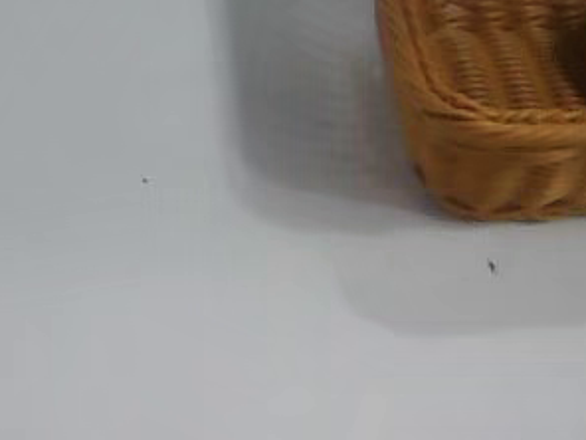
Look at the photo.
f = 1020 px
I'd like the distance from the camera to the spot at 462,252.
=> 471 mm
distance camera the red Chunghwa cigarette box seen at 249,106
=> Red Chunghwa cigarette box not found
Depth of the basket seen at 565,165 from the viewer?
=> 428 mm
